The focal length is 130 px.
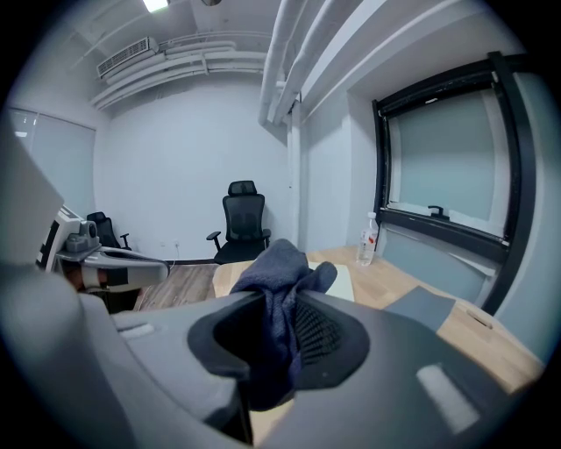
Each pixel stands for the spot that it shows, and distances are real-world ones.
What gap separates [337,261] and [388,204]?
68.5cm

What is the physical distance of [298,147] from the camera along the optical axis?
1270mm

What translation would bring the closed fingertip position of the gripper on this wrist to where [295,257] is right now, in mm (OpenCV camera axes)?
(20, -23, 10)

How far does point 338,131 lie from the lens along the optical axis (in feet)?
2.840

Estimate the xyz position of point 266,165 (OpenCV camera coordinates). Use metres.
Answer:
(-0.211, -0.810, 1.725)

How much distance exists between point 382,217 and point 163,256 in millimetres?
2801

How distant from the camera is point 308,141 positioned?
1397 millimetres

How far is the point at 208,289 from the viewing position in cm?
137.7

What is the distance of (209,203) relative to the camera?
1.670 m

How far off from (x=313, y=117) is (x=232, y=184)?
1204 millimetres

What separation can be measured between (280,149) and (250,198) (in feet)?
2.733

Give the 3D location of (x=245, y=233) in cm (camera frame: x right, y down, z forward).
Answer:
(-43.4, 11.4, 158.6)

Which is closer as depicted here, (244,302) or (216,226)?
(244,302)

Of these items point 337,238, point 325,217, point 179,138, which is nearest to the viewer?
point 337,238

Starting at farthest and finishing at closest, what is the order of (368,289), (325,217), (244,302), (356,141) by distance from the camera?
(325,217) > (356,141) > (368,289) > (244,302)

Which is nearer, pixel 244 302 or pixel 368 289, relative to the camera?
pixel 244 302

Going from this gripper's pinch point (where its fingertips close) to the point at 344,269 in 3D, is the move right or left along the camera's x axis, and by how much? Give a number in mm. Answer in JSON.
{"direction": "right", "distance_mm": 214}

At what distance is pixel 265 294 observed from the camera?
95 mm

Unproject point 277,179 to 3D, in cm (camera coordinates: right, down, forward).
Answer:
(-5.6, -62.9, 179.8)

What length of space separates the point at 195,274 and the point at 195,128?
2.023 m

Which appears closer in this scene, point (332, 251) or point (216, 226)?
point (332, 251)

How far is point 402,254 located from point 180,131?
2.789 metres

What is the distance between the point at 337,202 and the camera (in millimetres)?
1003

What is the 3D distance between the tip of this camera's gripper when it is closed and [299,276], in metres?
0.024

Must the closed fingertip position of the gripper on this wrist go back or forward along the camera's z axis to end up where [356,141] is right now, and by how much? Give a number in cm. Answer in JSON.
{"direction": "forward", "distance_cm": 64.5}

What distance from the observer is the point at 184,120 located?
4.306ft

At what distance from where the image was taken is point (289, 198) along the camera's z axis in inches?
60.81
